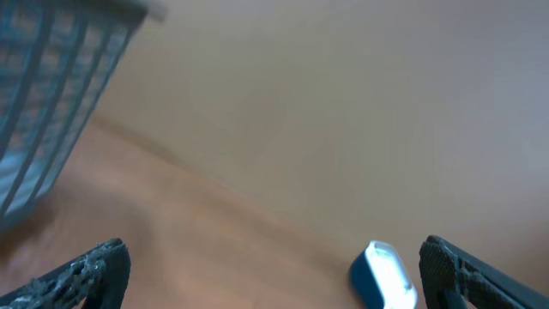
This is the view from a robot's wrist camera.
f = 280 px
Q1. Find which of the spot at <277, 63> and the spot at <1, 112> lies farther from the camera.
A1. the spot at <277, 63>

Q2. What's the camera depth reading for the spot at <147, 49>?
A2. 56.7 cm

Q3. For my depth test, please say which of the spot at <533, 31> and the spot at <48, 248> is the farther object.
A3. the spot at <533, 31>

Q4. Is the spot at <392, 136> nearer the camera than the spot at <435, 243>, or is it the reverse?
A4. the spot at <435, 243>

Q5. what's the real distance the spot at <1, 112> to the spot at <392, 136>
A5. 61.4 cm

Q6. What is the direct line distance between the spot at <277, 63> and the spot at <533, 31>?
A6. 50.8 cm

